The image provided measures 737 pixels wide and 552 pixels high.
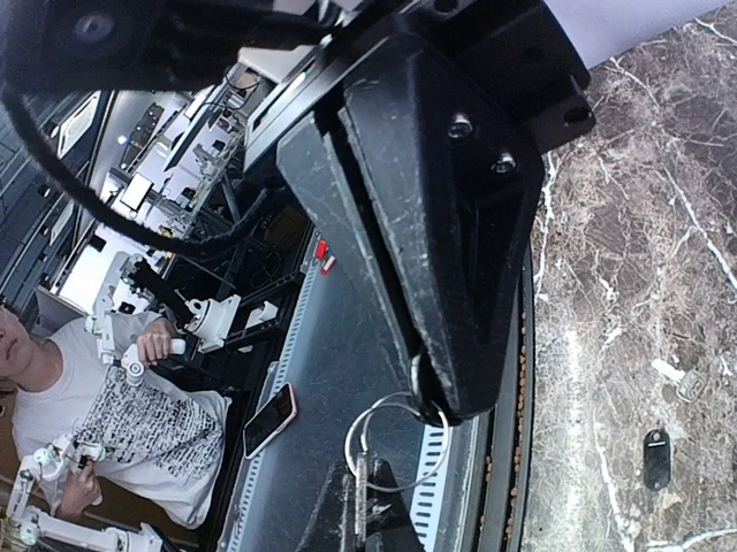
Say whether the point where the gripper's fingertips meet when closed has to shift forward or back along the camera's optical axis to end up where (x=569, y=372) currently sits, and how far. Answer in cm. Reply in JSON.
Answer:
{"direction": "forward", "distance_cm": 22.4}

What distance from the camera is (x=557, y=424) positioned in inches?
11.81

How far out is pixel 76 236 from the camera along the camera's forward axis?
4.51m

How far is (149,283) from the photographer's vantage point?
0.91m

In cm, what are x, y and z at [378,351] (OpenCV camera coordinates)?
(2.9, 10.2, 53.4)

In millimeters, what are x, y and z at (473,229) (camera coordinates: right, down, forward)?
(32, -13, 104)

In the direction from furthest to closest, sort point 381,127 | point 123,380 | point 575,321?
point 123,380 > point 575,321 > point 381,127

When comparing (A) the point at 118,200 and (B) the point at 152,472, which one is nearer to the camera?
(B) the point at 152,472

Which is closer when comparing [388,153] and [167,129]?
[388,153]

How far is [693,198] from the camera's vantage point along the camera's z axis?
28.3cm

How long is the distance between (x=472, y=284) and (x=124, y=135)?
5498mm

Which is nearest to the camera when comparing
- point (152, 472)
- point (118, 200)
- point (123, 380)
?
point (152, 472)

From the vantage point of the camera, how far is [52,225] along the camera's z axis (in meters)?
4.26

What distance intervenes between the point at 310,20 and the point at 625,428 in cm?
33.7

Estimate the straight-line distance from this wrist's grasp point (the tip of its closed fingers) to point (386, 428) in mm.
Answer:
377

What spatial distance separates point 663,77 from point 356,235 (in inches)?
21.50

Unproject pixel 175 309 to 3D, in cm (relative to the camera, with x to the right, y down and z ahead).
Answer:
(-47.4, 8.6, 95.5)

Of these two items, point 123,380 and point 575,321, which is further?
point 123,380

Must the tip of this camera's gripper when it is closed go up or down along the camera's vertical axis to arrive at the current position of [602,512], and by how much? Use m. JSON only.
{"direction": "down", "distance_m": 0.131}

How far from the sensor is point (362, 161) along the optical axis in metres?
0.08

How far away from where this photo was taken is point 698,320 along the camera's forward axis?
9.45 inches

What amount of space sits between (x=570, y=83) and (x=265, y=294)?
86.0 centimetres

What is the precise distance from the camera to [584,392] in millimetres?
295

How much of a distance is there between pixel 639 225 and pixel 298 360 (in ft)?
1.84

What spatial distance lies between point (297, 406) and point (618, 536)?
1.639 feet

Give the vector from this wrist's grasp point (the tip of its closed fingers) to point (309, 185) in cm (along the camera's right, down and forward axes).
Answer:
(-1.2, -7.4, 0.0)

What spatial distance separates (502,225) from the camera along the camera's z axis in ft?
0.33
